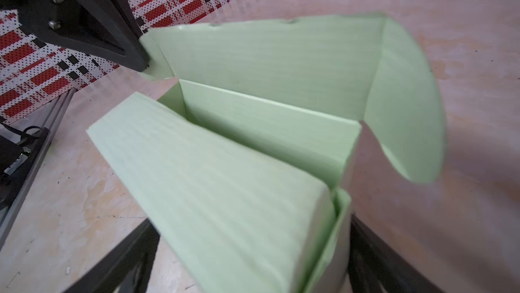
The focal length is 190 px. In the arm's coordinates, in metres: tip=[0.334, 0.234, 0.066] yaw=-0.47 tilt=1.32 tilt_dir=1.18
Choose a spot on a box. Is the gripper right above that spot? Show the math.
Box: at (220, 190)
Where the gripper would land: (244, 229)
Gap right in the picture ≈ 0.005 m (measured in the arm's xy plane; from this camera angle, the point appears left of the landing spot)
Gap up in the picture ≈ -0.003 m
Picture right, in the arm's axes = (cos(yaw), sin(yaw)) = (cos(-0.47), sin(-0.47)) = (0.892, -0.453)
Picture up, in the arm's axes = (-sin(yaw), cos(yaw)) = (0.453, 0.892)
Move = gap right * picture right + gap up * picture up = 0.005 * (0.892, -0.453) + (-0.003) * (0.453, 0.892) = (0.003, -0.005) m
Goal = tip + move = (0.334, 0.234) + (0.003, -0.005) = (0.337, 0.229) m
Distance to move = sqrt(0.003^2 + (-0.005)^2) = 0.006 m
Lined up (within 0.02 m)? 0.006 < 0.02, so yes
